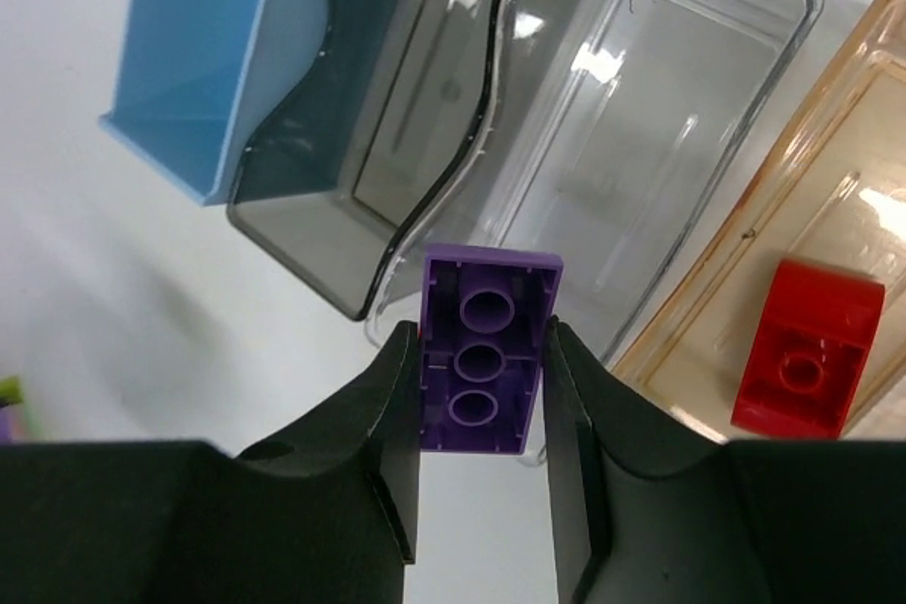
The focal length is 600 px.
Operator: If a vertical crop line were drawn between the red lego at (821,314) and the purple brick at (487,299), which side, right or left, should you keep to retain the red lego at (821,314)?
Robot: Right.
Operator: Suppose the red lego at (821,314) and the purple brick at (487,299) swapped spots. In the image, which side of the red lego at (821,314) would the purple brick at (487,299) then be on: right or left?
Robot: Right.
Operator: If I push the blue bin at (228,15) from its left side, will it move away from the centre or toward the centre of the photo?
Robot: Toward the centre.
